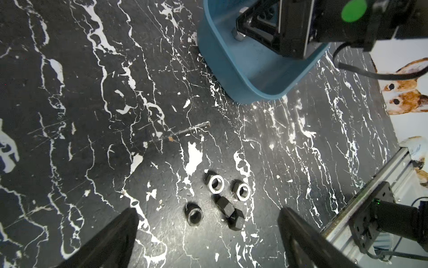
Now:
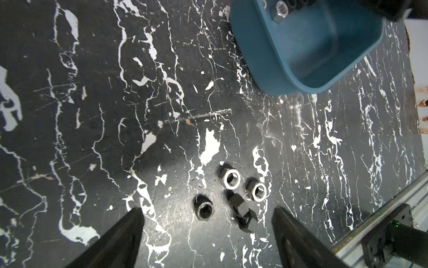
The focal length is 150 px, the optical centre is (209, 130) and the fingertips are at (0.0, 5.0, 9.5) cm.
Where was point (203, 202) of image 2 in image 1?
[192, 209]
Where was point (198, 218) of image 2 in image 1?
[190, 225]
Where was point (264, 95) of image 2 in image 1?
[238, 104]
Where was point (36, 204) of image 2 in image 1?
[38, 234]
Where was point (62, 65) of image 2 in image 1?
[52, 107]
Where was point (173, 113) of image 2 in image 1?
[156, 133]
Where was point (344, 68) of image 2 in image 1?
[300, 73]
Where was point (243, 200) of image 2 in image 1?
[228, 202]
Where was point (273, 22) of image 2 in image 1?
[236, 41]
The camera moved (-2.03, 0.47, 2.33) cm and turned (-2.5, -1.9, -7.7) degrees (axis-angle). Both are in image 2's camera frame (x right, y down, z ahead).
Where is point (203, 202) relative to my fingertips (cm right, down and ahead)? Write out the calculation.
Same point in image 1: (192, 209)
Lens distortion: small
Without the rotation = (192, 209) rotated by (2.5, 1.9, 7.7) degrees = (188, 198)
Parallax in x = 188 - 203 = -15 px
Pixels from centre = 188 - 209 = -21 px
Depth = (focal length * move right - pixels from centre * move ahead) / parallax = (150 * (-2.03) - (-21) * 2.33) / (-15) = (-304.5 - (-48.93)) / (-15) = -255.57 / (-15) = 17.0 cm
Right of the camera: about -0.7 cm
Down from the camera: about 7.6 cm
Offset = (right, down, depth) - fingertips = (-0.7, 7.6, 17.0) - (0.0, 5.0, 9.5) = (-0.7, 2.6, 7.5) cm
Would the fingertips close on that exact spot? no
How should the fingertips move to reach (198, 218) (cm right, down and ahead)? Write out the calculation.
Same point in image 1: (190, 225)
Lens distortion: small
Without the rotation = (190, 225) rotated by (2.5, 1.9, 7.7) degrees = (184, 213)
Parallax in x = 184 - 198 = -14 px
Pixels from centre = 184 - 209 = -25 px
Depth = (focal length * move right - pixels from centre * move ahead) / parallax = (150 * (-2.03) - (-25) * 2.33) / (-14) = (-304.5 - (-58.25)) / (-14) = -246.25 / (-14) = 17.6 cm
Right of the camera: about -1.3 cm
Down from the camera: about 9.7 cm
Offset = (right, down, depth) - fingertips = (-1.3, 9.7, 17.6) - (0.0, 5.0, 9.5) = (-1.3, 4.7, 8.1) cm
Would the fingertips close on that exact spot? no
